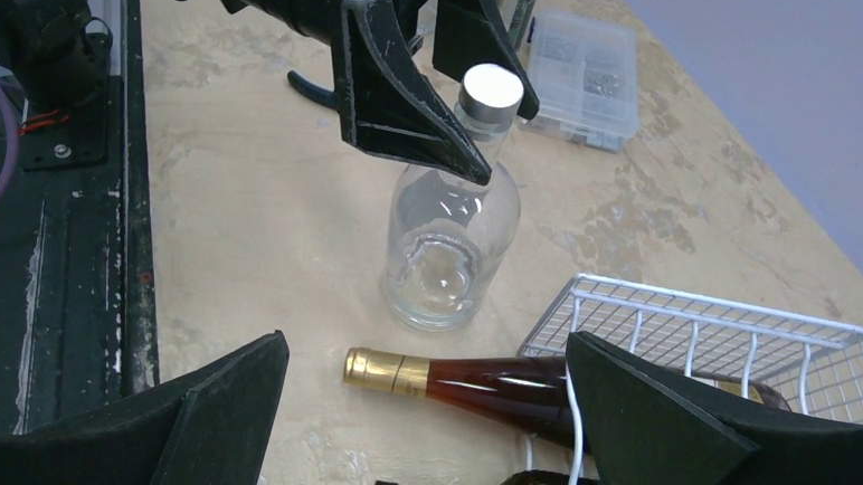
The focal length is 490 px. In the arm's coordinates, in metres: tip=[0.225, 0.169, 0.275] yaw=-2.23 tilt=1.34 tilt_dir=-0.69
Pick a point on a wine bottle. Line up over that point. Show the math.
Wine bottle: at (510, 389)
Going straight down, the gripper lands at: (381, 470)
Offset right in the image ~ 0.086 m
Offset up in the image ~ 0.045 m
Image right, in the arm's axes = (cos(yaw), sin(yaw)) = (cos(-2.23), sin(-2.23)) = (-0.612, -0.790)
Image up, in the arm's axes = (-sin(yaw), cos(yaw)) = (0.790, -0.612)
Move = offset right * image right + offset up * image up = 0.086 * (-0.612, -0.790) + 0.045 * (0.790, -0.612) = (-0.017, -0.095) m
Target = tip + move = (0.225, 0.169) + (-0.017, -0.095) = (0.208, 0.074) m
Length of the move = sqrt((-0.017)**2 + (-0.095)**2) = 0.097 m
Already lined up (within 0.02 m)? 0.097 >= 0.02, so no
